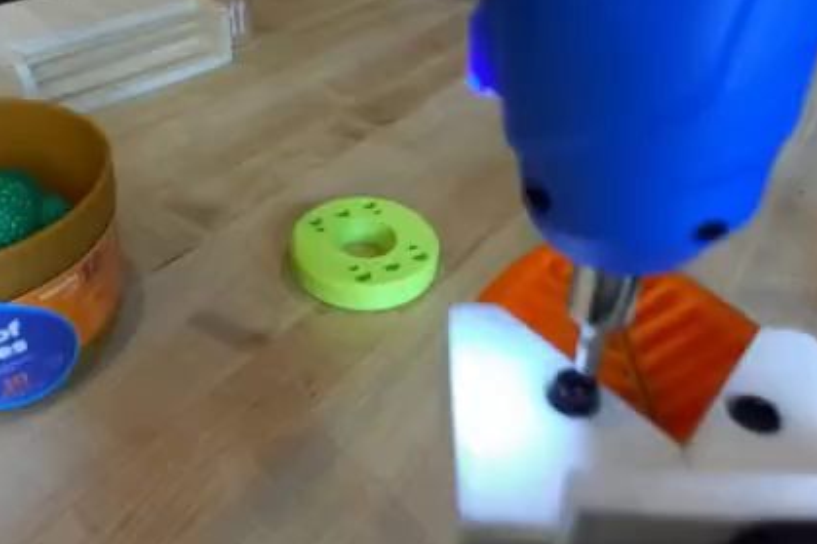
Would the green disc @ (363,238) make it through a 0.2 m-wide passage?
yes
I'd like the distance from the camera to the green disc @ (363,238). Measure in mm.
Depth: 434 mm.
